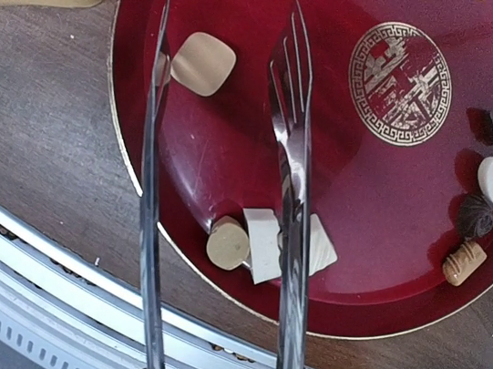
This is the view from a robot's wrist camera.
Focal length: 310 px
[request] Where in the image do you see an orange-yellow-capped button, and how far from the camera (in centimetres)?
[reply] no orange-yellow-capped button in this image
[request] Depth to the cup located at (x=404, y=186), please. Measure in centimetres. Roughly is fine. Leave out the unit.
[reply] no cup visible
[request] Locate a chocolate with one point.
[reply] (x=228, y=244)
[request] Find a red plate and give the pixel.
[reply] (x=223, y=155)
